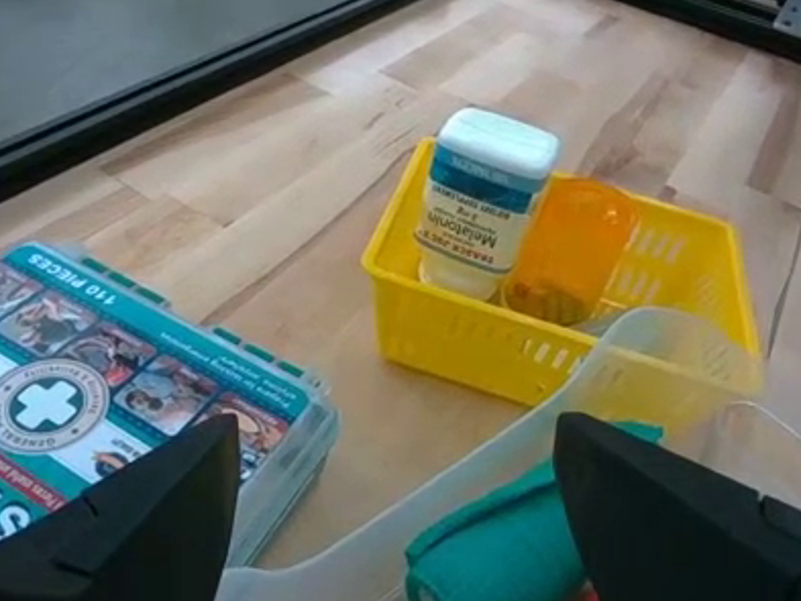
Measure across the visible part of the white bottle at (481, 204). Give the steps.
Physical span ≈ 4.4 cm
Endpoints: (427, 187), (528, 220)
Apparent span = √((528 − 427)² + (220 − 187)²) = 106 px
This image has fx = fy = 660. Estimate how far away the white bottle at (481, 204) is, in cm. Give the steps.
Distance from the camera = focal length × physical span / apparent span = 660 × 4.4 / 106 = 27.4 cm
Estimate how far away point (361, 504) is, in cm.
24.3
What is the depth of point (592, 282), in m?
0.306
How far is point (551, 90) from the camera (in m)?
0.506
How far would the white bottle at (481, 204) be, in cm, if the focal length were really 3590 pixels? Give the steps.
Distance from the camera = focal length × physical span / apparent span = 3590 × 4.4 / 106 = 149.0 cm
